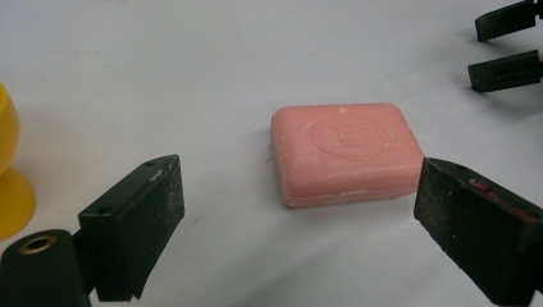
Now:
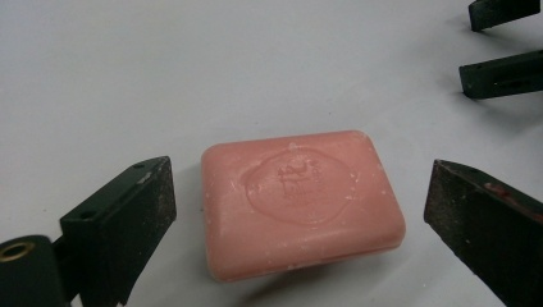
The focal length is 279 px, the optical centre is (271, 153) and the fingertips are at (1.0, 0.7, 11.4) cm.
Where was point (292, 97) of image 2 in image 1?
[332, 86]
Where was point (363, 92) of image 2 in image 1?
[388, 84]
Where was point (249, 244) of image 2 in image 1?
[316, 170]
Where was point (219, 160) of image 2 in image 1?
[289, 116]
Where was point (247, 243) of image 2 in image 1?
[315, 169]
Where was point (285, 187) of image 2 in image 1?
[339, 135]
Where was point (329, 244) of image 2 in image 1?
[374, 175]
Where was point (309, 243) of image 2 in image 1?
[359, 172]
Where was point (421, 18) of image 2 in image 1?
[435, 30]
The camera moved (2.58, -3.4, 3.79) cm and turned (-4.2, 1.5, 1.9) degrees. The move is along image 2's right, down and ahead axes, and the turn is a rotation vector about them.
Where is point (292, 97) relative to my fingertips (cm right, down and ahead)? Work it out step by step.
In image 1: (332, 86)
Lens distortion: small
With the camera's turn undone = (332, 86) rotated by (4.2, -1.5, -1.9) degrees = (323, 62)
Shift in y = 62 - 97 = -35 px
Pixels from centre = 62 - 153 = -91 px
Depth = (focal length * move down - pixels from centre * move ahead) / shift = (279 * (-3.4) - (-91) * 3.79) / (-35) = (-948.6 - (-344.89)) / (-35) = -603.71 / (-35) = 17.2 cm
Right of the camera = (x - centre x) * depth / focal length = (292 - 271) * 17.2 / 279 = 1.3 cm
Down from the camera = (y - centre y) * depth / focal length = (97 - 153) * 17.2 / 279 = -3.5 cm
Offset = (right, down, depth) - fingertips = (1.3, -3.5, 17.2) - (1.0, 0.7, 11.4) = (0.3, -4.2, 5.8) cm
Would the fingertips close on that exact spot? no
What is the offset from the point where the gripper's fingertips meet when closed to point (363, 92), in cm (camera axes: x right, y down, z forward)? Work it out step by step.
In image 1: (388, 84)
Lens distortion: small
With the camera's turn undone = (388, 84) rotated by (4.2, -1.5, -1.9) degrees = (379, 59)
Shift in y = 59 - 92 = -33 px
Pixels from centre = 59 - 153 = -94 px
Depth = (focal length * move down - pixels from centre * move ahead) / shift = (279 * (-3.4) - (-94) * 3.79) / (-33) = (-948.6 - (-356.26)) / (-33) = -592.34 / (-33) = 17.9 cm
Right of the camera = (x - centre x) * depth / focal length = (363 - 271) * 17.9 / 279 = 5.9 cm
Down from the camera = (y - centre y) * depth / focal length = (92 - 153) * 17.9 / 279 = -3.9 cm
Offset = (right, down, depth) - fingertips = (5.9, -3.9, 17.9) - (1.0, 0.7, 11.4) = (4.9, -4.6, 6.5) cm
Would the fingertips close on that exact spot? no
